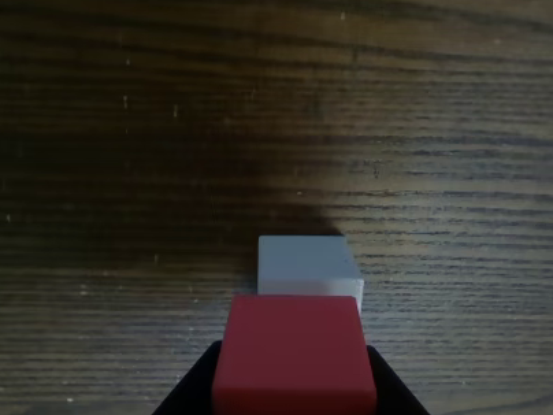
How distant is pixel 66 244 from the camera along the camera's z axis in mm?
130

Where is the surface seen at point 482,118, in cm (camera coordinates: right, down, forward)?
(5.7, -2.5, 12.2)

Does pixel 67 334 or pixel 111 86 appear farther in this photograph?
pixel 67 334

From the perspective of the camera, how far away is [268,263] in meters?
0.11

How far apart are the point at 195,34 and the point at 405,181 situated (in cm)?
7.0

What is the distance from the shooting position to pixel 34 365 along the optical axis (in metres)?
0.14

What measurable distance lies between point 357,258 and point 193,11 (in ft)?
0.27

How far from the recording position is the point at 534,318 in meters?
0.14

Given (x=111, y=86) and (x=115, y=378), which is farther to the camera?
(x=115, y=378)

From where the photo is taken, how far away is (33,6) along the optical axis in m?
0.11

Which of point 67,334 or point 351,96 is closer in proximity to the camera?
point 351,96

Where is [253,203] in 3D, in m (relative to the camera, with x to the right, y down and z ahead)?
(-0.006, -0.001, 0.128)

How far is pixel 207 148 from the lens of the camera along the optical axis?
12.2cm

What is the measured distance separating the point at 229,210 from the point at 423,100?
2.43 inches

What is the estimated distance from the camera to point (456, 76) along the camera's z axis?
11.8cm

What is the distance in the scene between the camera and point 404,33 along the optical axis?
0.11 metres

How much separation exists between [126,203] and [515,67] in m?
0.11

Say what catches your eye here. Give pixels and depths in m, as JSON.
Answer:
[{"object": "red cube", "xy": [293, 337], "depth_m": 0.082}, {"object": "light grey cube", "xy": [305, 269], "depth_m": 0.107}]
